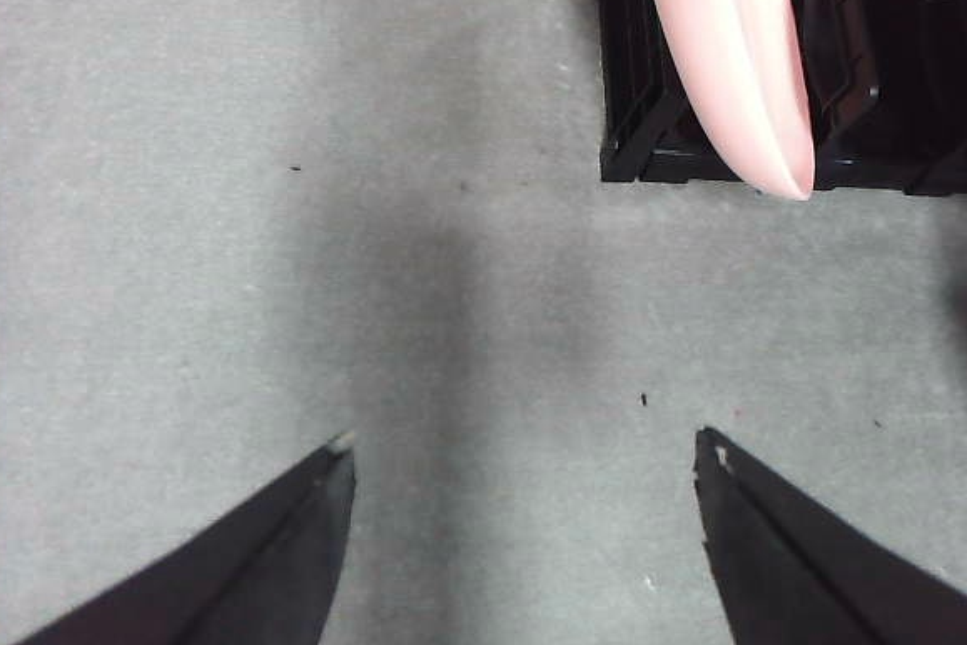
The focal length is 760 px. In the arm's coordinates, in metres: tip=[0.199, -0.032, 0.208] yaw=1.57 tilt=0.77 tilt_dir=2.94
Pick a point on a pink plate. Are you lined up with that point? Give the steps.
Pink plate: at (723, 22)
Going straight down, the gripper lands at: (440, 532)
Error right in the image ≈ 0.070 m
Error up in the image ≈ 0.141 m
Image right, in the arm's axes = (cos(yaw), sin(yaw)) = (cos(1.57), sin(1.57)) = (0.001, 1.000)
Image up, in the arm's axes = (-sin(yaw), cos(yaw)) = (-1.000, 0.001)
Move = error right * image right + error up * image up = 0.070 * (0.001, 1.000) + 0.141 * (-1.000, 0.001) = (-0.141, 0.070) m
New position = tip + move = (0.199, -0.032) + (-0.141, 0.070) = (0.058, 0.038) m
Distance to move = sqrt((-0.141)^2 + 0.070^2) = 0.157 m
Lined up (within 0.02 m)? 0.157 >= 0.02, so no
